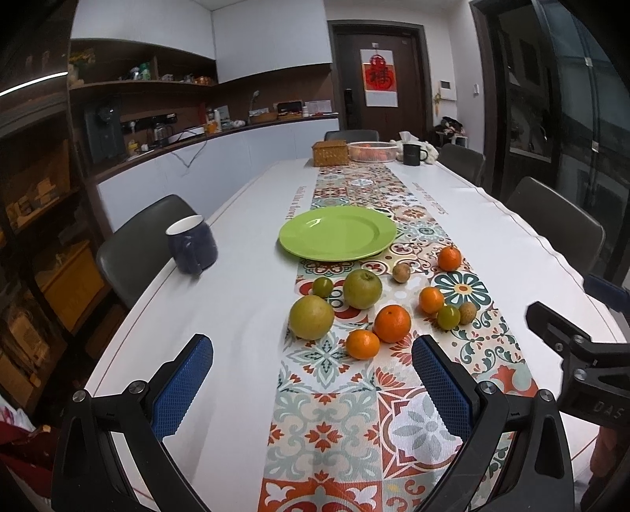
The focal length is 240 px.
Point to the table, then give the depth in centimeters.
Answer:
[236,299], 34.3 centimeters

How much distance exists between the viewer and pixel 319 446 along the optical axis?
0.553 feet

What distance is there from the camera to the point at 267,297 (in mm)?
341

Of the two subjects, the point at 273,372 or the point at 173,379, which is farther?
the point at 273,372

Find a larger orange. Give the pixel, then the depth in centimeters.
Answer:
[392,323], 23.9 centimeters

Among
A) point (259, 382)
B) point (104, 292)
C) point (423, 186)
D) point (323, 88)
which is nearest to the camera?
point (259, 382)

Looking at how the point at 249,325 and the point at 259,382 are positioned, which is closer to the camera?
the point at 259,382

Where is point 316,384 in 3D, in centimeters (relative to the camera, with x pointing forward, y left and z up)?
(22.2, -0.4, -11.7)

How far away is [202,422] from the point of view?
0.189m

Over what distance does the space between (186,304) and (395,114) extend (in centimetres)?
261.5

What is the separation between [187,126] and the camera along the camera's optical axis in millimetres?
1691

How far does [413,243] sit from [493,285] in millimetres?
168

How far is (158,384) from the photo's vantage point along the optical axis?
0.066 meters

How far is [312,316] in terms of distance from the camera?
0.247 meters

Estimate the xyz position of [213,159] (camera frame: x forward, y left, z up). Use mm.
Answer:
(1479, 692, 758)

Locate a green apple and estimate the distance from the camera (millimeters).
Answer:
(362, 288), 276 millimeters

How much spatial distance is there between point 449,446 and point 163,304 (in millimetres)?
434

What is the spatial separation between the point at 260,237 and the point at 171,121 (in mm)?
1750

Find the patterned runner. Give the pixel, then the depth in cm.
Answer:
(335,394), 21.1 cm

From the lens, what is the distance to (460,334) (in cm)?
24.2

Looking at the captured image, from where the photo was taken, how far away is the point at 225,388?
22.4cm

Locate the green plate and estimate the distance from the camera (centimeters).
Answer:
(338, 233), 46.3 centimeters

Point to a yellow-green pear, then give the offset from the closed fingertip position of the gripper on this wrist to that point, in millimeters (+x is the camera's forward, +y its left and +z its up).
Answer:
[311,317], offset (117, 0, -17)
